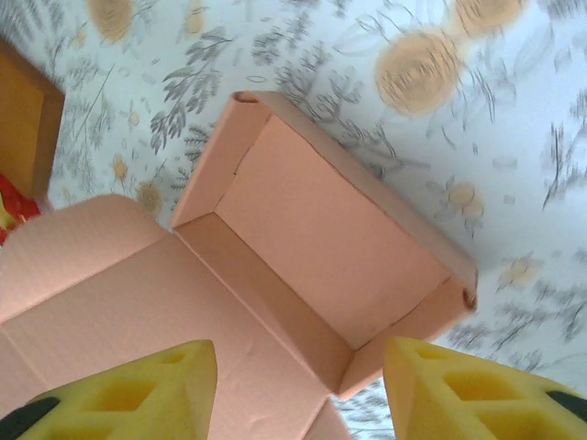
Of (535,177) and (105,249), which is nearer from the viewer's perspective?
(535,177)

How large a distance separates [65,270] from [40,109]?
0.192 m

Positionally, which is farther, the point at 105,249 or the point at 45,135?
the point at 45,135

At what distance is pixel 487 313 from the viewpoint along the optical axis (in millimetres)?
195

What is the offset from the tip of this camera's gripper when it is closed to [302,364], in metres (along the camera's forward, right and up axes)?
(0.118, 0.002, -0.050)

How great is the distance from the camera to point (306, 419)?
193mm

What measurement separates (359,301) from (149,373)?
16.9 cm

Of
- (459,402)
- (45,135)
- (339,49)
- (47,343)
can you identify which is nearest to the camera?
(459,402)

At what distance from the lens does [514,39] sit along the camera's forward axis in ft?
0.505

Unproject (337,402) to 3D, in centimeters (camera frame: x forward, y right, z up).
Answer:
(26.6, 3.0, -13.7)

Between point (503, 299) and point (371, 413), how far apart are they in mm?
129

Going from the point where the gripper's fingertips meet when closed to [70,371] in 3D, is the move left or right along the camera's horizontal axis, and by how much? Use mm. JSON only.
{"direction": "left", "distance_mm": 101}

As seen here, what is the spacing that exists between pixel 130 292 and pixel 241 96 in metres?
0.118

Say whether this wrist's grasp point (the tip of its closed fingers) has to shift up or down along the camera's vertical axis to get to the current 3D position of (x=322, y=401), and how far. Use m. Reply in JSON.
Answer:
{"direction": "down", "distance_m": 0.068}

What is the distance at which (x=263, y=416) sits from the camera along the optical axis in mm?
184

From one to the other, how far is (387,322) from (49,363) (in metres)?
0.176

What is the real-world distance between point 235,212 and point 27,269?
120mm

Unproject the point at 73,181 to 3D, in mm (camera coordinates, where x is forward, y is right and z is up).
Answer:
(334, -209, 36)

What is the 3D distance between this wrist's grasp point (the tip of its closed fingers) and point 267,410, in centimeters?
11.5

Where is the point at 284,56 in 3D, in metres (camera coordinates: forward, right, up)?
(0.204, -0.007, 0.093)

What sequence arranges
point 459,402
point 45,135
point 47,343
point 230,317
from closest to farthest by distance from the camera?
point 459,402 < point 47,343 < point 230,317 < point 45,135

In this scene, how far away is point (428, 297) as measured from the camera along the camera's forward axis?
203mm

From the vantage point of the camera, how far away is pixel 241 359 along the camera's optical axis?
0.197 metres

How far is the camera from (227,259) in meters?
0.233

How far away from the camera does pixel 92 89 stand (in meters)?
0.285

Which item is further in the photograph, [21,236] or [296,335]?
[296,335]

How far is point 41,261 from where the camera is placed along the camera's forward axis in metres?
0.172
